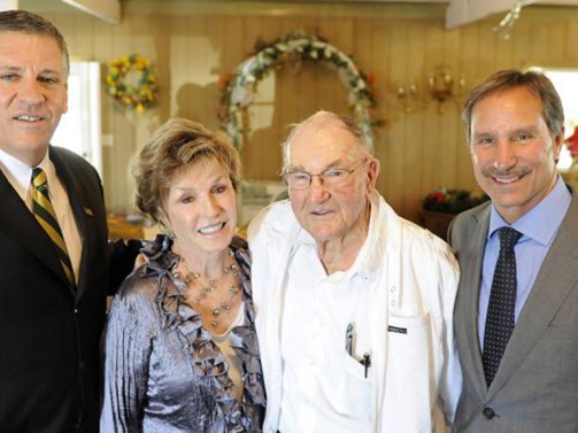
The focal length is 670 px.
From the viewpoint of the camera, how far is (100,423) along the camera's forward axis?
6.19 ft

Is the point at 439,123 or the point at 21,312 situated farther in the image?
the point at 439,123

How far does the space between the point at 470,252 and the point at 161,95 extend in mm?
6064

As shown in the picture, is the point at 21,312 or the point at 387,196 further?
the point at 387,196

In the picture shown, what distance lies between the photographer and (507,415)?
5.72ft

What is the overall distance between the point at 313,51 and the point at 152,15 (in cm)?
185

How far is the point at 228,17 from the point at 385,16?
5.90 ft

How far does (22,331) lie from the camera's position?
5.39ft

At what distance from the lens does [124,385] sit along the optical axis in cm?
185

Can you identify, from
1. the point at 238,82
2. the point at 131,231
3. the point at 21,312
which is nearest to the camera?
the point at 21,312

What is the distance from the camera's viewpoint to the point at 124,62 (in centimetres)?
728

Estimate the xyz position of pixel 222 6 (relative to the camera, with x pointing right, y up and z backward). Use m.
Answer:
(-0.74, 2.33, -7.44)

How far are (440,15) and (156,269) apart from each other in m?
6.69

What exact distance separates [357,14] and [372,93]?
3.10ft

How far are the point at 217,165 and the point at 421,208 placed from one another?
20.5 feet

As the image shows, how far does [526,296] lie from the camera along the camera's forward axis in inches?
69.6

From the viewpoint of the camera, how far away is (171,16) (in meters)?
7.43

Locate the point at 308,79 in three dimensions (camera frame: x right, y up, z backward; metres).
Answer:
(0.22, 1.54, -7.60)

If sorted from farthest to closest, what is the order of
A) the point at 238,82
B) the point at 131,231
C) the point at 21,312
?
the point at 238,82, the point at 131,231, the point at 21,312

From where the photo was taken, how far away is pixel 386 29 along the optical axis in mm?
7725

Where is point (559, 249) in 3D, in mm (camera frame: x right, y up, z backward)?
(684, -84, -1727)

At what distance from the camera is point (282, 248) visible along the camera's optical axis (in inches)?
79.1

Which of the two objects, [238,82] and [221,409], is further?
[238,82]
